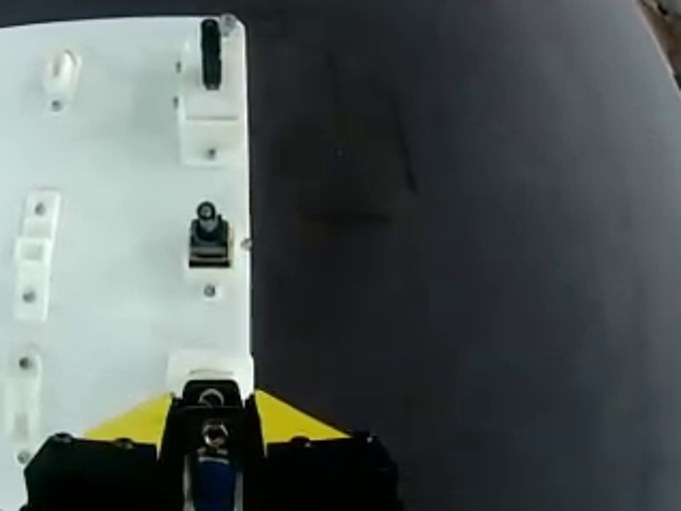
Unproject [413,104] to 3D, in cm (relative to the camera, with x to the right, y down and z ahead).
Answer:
(4.4, -8.4, 24.6)

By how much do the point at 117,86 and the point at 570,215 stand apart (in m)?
0.27

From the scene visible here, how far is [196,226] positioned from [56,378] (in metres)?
0.09

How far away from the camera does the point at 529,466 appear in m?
0.21

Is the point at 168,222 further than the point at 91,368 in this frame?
Yes

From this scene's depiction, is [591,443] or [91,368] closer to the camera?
[91,368]

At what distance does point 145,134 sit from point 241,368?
11.5 centimetres

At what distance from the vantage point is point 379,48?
0.25m

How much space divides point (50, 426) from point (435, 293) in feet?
0.61

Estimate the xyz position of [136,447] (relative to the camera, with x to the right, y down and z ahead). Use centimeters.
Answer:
(-3.9, 3.9, 7.8)

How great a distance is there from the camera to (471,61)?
270 millimetres

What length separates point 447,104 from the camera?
0.832 ft

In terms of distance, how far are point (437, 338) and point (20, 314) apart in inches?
7.50

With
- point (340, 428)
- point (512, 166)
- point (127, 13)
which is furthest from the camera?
point (512, 166)

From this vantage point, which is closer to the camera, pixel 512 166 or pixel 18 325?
pixel 18 325

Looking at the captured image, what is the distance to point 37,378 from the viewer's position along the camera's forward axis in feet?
0.50

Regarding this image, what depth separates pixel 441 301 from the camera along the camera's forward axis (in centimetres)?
22.1

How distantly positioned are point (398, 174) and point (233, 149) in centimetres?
8.6

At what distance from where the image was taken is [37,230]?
6.51 inches

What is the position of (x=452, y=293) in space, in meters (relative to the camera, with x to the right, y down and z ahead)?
(0.056, 0.019, 0.224)

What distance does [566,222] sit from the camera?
0.848 feet

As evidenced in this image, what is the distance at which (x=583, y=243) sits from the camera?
259 millimetres

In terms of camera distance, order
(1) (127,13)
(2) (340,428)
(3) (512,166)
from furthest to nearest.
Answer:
(3) (512,166), (1) (127,13), (2) (340,428)
